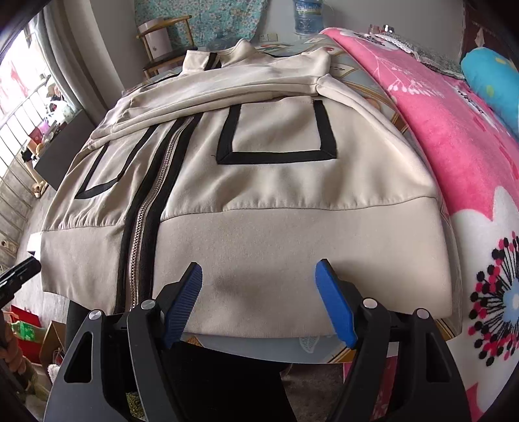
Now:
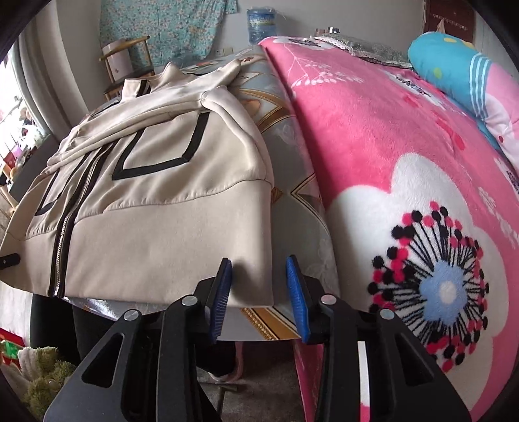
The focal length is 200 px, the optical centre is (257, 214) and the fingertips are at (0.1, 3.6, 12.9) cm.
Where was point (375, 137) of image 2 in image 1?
[479, 167]
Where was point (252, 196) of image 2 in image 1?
[433, 215]
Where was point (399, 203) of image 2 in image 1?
[497, 230]
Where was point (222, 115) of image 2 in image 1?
[359, 110]
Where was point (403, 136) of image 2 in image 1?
[493, 167]
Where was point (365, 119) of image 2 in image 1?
[468, 146]
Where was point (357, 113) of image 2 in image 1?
[461, 137]
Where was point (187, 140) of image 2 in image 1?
[313, 129]
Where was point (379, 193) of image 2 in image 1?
[485, 219]
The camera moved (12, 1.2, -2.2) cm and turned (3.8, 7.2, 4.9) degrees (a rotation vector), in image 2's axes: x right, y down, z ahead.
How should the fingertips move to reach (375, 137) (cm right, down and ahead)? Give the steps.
Match in image 1: (479, 167)
Lens distortion: too large to triangulate
Estimated depth ≈ 17.5 cm
Right of the camera ≈ 12.6 cm
Down from the camera ≈ -8.2 cm
Offset = (right, down, depth) - fingertips = (12.6, -8.2, 17.5) - (0.1, 3.6, 12.9) = (12.5, -11.8, 4.6) cm
If I closed now, would that point be between the fingertips? no
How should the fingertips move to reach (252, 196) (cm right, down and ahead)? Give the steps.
Match in image 1: (433, 215)
Lens distortion: too large to triangulate
Estimated depth ≈ 14.5 cm
Right of the camera = (x - centre x) * depth / focal length = (252 - 257) * 14.5 / 200 = -0.4 cm
Down from the camera = (y - centre y) * depth / focal length = (196 - 214) * 14.5 / 200 = -1.3 cm
Offset = (right, down, depth) - fingertips = (-0.4, -1.3, 14.5) - (0.1, 3.6, 12.9) = (-0.5, -4.9, 1.6) cm
If I closed now, would that point be between the fingertips? no
